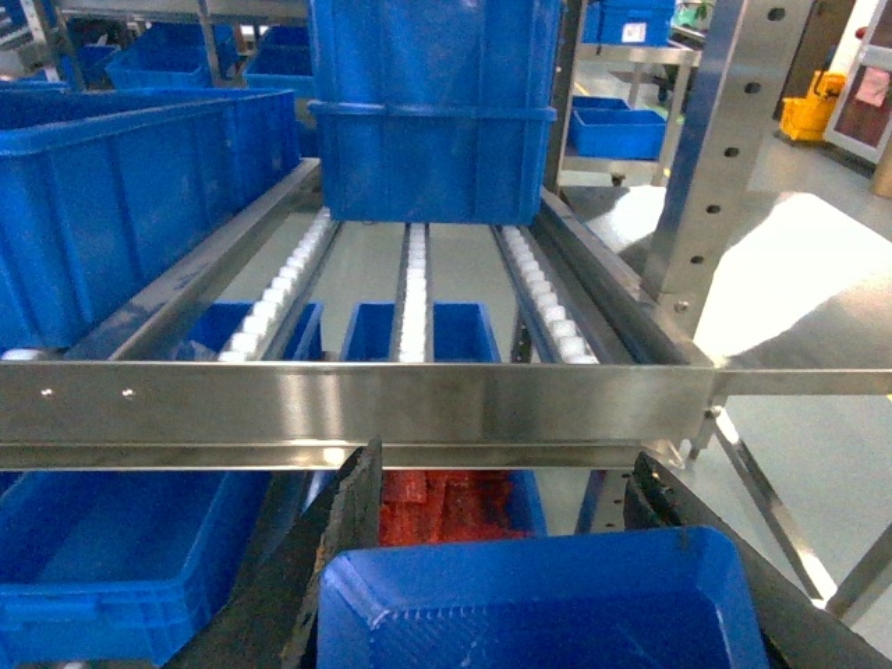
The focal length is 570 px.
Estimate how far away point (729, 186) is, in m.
0.47
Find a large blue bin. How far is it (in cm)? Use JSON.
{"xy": [400, 163], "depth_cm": 81.5}
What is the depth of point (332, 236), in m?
0.84
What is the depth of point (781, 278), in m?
0.86
